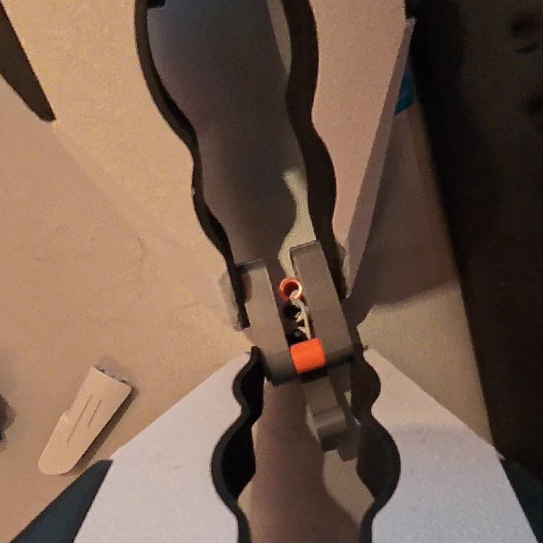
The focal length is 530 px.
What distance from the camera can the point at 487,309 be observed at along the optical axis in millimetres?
150

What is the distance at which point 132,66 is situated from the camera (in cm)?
10.8

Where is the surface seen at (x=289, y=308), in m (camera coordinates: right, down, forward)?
(0.005, 0.012, 0.148)

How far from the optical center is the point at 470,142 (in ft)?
0.518

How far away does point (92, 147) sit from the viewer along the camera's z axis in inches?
4.43

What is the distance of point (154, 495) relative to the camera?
0.080 metres

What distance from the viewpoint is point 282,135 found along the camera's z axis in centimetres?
18.6

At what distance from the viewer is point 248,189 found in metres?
0.184

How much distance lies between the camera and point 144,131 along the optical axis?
0.113 m

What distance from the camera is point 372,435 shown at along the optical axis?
96mm

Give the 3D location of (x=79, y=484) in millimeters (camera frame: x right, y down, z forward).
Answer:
(-32, 36, 84)

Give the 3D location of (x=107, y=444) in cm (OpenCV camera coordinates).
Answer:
(-5.5, 6.0, 17.2)
